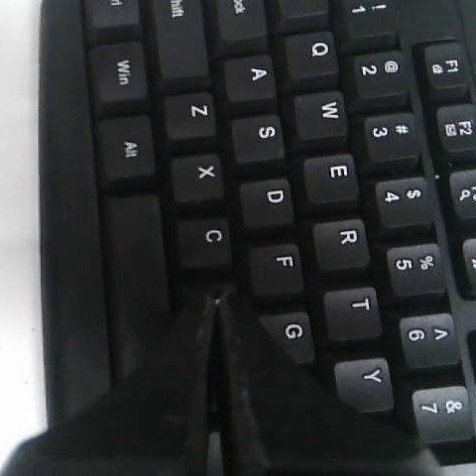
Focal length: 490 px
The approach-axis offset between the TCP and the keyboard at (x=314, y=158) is 37mm.
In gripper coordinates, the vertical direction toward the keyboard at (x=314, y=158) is up.
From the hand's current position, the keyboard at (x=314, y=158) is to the right.
